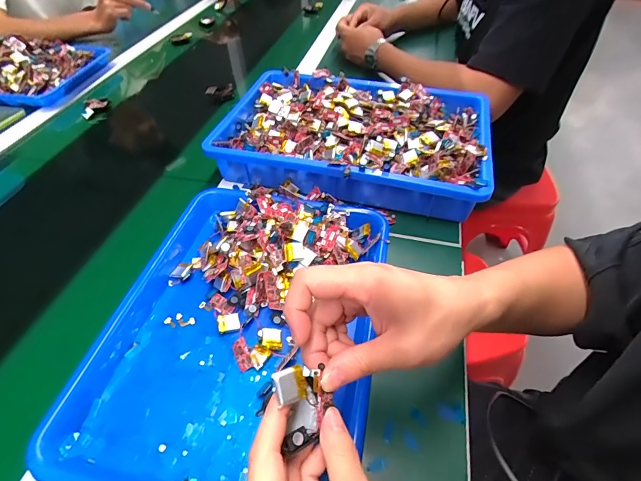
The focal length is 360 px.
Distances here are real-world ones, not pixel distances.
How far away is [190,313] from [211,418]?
0.112m

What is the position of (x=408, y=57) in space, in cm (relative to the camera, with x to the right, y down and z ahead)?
(16.1, -33.3, 65.5)

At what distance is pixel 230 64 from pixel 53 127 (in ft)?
2.494

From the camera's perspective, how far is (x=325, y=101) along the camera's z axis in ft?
1.825

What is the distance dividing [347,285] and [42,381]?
3.189ft

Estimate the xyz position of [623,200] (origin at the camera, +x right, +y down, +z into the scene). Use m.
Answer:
(1.462, -0.192, 1.733)

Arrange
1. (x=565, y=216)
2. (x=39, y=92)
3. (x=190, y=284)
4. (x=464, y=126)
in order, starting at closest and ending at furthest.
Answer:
1. (x=190, y=284)
2. (x=464, y=126)
3. (x=39, y=92)
4. (x=565, y=216)

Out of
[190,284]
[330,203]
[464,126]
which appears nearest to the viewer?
[190,284]

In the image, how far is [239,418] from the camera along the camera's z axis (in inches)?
11.96

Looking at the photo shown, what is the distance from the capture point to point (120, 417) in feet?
1.004

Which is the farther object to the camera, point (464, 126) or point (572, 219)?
point (572, 219)

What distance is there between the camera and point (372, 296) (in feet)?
0.729

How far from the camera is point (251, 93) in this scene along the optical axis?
1.867 ft

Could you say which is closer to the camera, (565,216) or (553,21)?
(553,21)

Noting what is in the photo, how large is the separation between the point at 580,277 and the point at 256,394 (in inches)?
11.95

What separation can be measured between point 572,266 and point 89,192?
2395 millimetres

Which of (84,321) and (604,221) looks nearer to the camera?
(84,321)

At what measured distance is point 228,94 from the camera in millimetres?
677

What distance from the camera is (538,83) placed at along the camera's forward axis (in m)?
0.596

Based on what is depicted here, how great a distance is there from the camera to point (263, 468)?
18.6cm

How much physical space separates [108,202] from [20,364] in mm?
1406

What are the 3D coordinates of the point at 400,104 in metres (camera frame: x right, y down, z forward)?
(0.123, -0.209, 0.550)

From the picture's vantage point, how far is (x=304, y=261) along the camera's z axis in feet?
1.274
